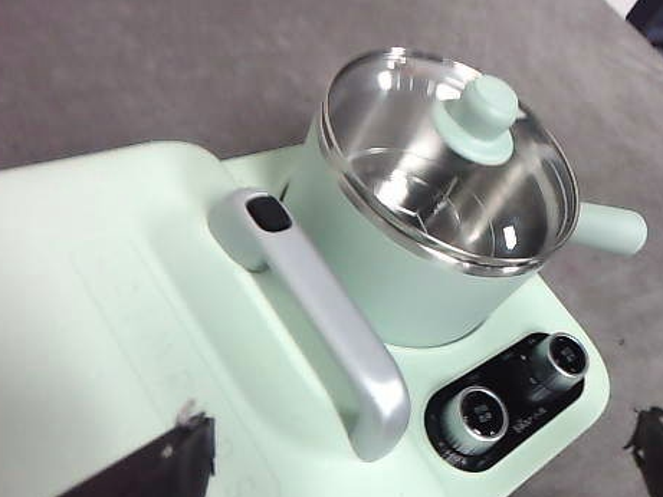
Work out how far the gripper fingertips are from the lid knob at <472, 122>. Approx. 9.4 inches.
